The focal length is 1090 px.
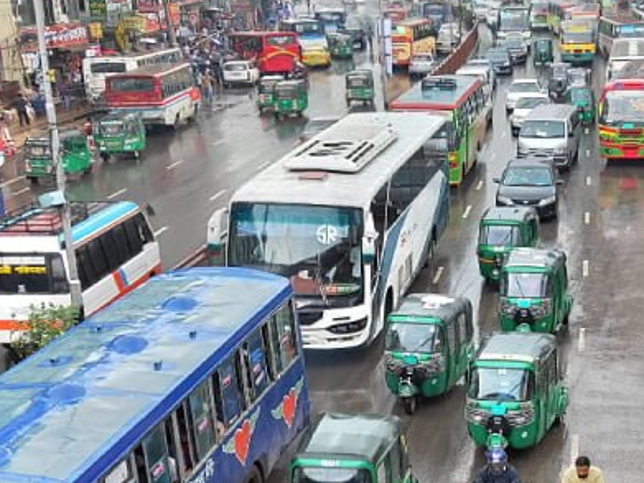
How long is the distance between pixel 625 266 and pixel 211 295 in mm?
13522

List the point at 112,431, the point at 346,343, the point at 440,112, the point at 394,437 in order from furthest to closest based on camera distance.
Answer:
1. the point at 440,112
2. the point at 346,343
3. the point at 394,437
4. the point at 112,431

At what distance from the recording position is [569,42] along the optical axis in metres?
65.9

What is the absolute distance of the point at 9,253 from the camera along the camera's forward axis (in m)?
20.6

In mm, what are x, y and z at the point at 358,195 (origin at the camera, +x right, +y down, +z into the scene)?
(667, -817, 19603)

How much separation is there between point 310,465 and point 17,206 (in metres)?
25.4

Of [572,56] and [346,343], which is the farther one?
[572,56]

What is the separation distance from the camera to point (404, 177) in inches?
911

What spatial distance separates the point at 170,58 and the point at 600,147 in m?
22.1

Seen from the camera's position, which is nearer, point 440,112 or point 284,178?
point 284,178

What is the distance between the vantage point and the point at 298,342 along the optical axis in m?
16.3

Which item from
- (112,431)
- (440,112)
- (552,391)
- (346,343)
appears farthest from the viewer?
(440,112)

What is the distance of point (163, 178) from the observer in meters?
38.9

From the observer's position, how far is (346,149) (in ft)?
73.1

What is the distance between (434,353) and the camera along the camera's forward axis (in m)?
17.3

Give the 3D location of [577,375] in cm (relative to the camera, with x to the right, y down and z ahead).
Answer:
(452, 238, 1889)

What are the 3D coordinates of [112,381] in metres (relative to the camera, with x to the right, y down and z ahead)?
(-2.19, 1.51, 12.17)

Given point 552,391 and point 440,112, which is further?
point 440,112

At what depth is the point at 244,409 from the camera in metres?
14.1

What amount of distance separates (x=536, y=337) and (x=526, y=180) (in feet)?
46.9

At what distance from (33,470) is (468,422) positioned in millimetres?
7104

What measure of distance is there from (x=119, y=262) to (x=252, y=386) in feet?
29.4

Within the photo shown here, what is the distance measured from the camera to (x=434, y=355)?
17254 mm
